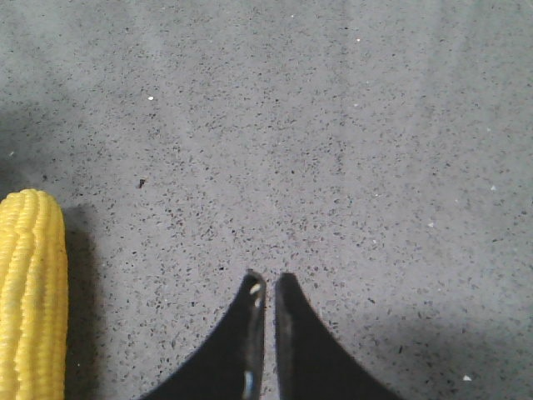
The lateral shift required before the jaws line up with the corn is 11.7 centimetres left.
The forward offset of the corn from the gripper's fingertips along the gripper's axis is 7.8 centimetres.
